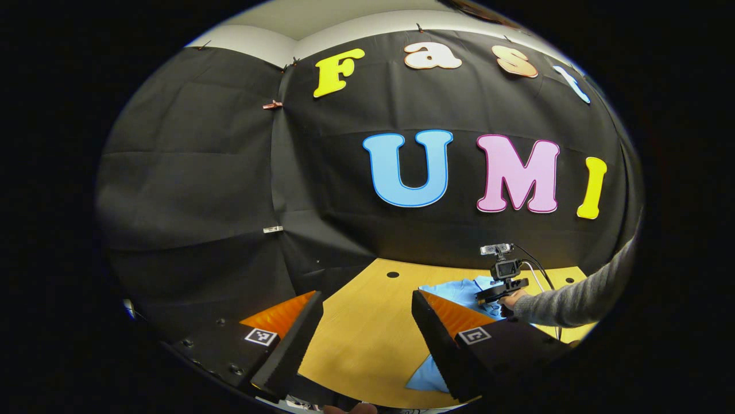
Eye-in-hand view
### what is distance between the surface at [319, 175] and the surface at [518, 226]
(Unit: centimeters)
approximately 87.7 cm

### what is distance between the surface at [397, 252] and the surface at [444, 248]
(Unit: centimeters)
approximately 23.1 cm

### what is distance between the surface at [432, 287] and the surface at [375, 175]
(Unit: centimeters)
approximately 54.1 cm

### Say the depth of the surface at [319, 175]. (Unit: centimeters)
approximately 79.7 cm

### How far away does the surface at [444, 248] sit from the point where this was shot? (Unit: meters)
approximately 0.723 m

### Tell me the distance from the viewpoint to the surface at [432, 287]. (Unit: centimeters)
approximately 61.8 cm

